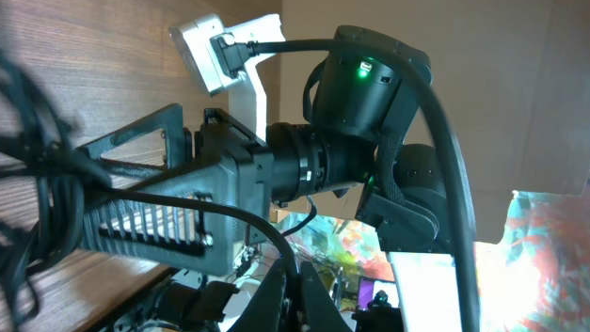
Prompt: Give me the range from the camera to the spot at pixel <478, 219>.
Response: 82.5cm

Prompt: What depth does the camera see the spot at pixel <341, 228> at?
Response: 246.1cm

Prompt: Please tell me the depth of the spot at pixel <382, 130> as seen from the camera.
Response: 21.5cm

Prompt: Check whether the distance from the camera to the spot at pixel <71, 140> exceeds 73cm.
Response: No

